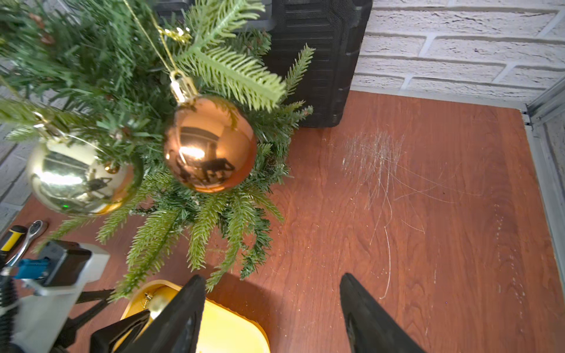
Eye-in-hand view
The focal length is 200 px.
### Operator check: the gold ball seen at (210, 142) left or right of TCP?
I'm going with left.

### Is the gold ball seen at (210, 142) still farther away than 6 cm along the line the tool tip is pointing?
No.

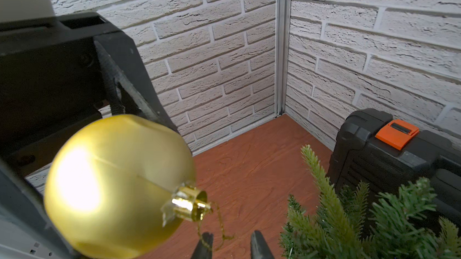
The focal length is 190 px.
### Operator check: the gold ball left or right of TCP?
I'm going with left.

